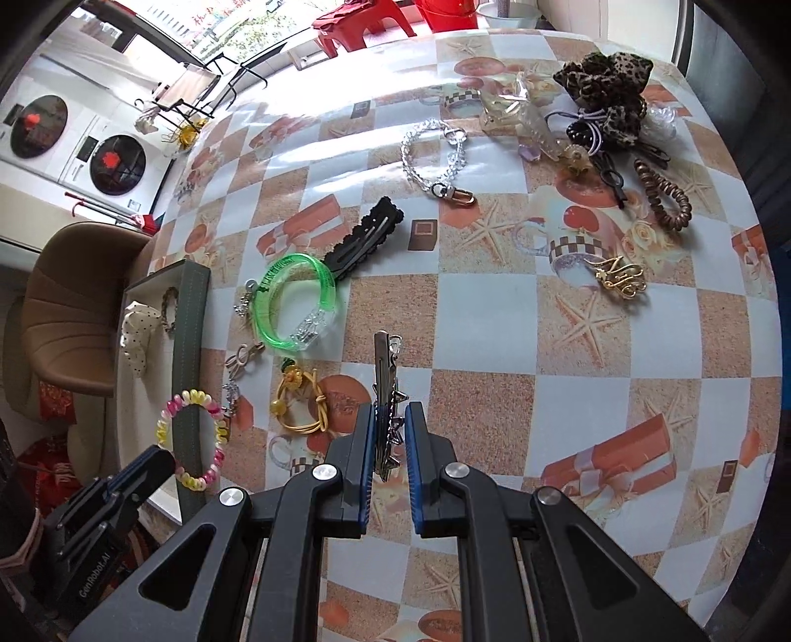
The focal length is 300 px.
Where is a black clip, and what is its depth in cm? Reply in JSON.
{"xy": [363, 241], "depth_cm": 21.7}
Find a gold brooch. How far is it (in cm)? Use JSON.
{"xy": [621, 281], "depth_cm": 15.0}
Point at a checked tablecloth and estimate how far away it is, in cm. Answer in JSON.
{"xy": [484, 315], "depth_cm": 18.5}
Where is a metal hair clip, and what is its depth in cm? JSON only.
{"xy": [386, 385], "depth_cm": 12.5}
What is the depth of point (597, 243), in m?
0.16
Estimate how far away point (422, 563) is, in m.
0.17
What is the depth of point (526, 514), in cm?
6.4
